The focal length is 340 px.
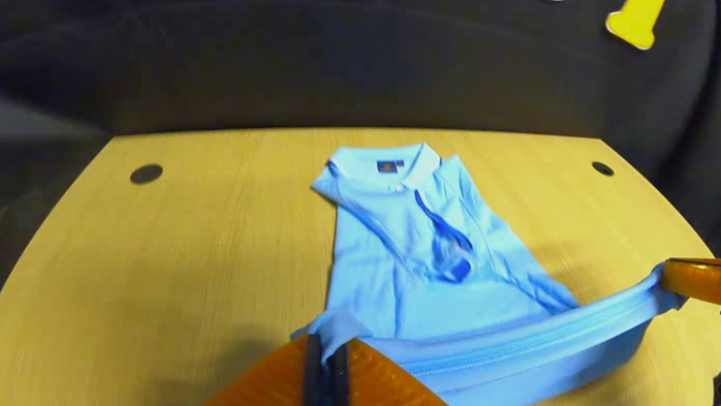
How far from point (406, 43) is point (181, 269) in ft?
1.430

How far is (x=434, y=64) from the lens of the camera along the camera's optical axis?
462mm

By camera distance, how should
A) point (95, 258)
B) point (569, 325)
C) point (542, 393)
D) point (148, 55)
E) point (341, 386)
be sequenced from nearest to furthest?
point (341, 386)
point (569, 325)
point (542, 393)
point (95, 258)
point (148, 55)

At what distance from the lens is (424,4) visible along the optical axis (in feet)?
1.223

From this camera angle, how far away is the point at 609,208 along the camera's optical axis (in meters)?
0.442

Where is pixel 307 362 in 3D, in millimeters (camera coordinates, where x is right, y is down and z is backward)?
(-19, 69, -113)

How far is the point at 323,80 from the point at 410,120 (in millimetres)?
176

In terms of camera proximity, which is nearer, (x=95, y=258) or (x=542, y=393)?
(x=542, y=393)

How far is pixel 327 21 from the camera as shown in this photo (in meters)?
0.374

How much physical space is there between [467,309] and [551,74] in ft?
1.655

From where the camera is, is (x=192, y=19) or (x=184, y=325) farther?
(x=192, y=19)

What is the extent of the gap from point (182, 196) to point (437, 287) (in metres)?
0.336

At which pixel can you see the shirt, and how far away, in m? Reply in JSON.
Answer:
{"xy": [419, 259], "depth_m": 0.324}

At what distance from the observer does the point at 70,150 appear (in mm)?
431

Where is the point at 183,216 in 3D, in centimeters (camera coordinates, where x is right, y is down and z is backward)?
(-21.5, 2.0, -36.7)

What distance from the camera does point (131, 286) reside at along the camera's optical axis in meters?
0.273

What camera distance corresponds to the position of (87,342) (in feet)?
0.681

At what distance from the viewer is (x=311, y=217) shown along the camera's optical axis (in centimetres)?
38.7
